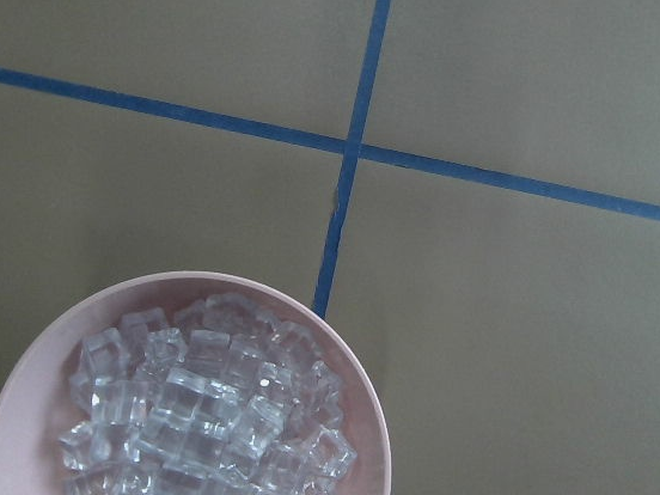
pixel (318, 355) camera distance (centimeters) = 33.2
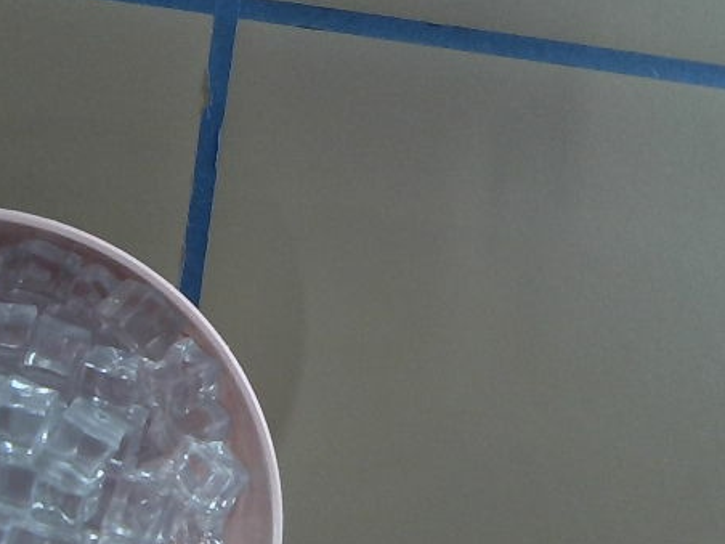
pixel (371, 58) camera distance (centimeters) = 32.5
